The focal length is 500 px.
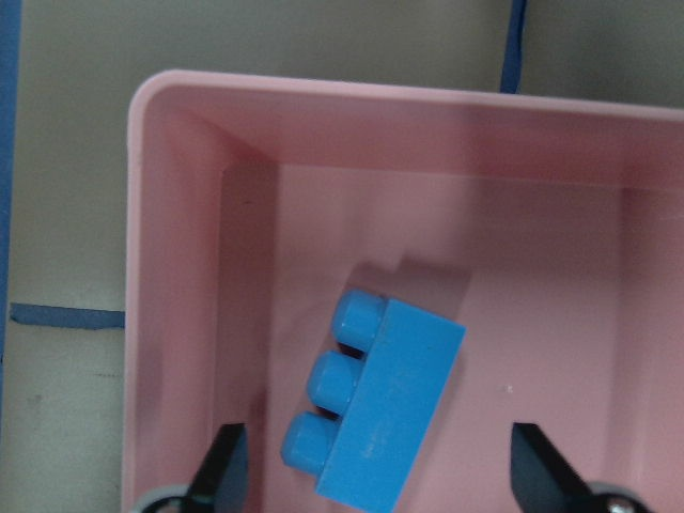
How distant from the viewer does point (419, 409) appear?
0.225 meters

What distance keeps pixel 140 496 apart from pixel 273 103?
5.21 inches

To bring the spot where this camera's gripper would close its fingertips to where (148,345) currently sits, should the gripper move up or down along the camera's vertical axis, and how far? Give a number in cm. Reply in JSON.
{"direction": "up", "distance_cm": 3.0}

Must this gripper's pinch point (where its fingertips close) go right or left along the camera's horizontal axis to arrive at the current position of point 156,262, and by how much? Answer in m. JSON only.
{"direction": "left", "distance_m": 0.074}

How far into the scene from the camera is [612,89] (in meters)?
0.264

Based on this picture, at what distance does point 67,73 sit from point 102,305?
0.115m

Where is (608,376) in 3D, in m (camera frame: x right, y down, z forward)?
(0.144, 0.064, 0.270)

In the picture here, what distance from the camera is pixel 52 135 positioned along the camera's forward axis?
24.3 cm

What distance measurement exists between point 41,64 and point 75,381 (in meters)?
0.157

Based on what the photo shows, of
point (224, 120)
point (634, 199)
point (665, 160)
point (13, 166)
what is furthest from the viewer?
point (634, 199)

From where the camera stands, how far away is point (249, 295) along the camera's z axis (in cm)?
25.1

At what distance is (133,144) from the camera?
0.479ft

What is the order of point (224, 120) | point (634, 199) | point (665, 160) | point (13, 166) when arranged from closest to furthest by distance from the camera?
1. point (224, 120)
2. point (665, 160)
3. point (13, 166)
4. point (634, 199)

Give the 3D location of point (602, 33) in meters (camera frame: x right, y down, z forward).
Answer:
(0.137, -0.120, 0.262)

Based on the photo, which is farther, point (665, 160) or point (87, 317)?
point (87, 317)

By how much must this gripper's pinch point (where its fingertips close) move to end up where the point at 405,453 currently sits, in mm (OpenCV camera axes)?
(15, 32, 66)

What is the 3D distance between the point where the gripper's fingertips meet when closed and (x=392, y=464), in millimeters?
76

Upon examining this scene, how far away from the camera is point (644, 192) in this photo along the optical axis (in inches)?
10.48

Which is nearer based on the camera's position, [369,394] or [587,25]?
[369,394]

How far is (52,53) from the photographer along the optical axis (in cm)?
24.1

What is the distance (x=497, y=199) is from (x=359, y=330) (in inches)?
4.05

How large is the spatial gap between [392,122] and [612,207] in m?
0.157

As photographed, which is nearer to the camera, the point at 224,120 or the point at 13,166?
the point at 224,120

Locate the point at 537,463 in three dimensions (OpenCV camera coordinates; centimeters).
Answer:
(5.3, 5.7, 13.7)

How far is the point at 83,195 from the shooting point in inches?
9.65

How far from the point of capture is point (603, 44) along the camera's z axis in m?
0.263

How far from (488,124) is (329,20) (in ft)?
0.400
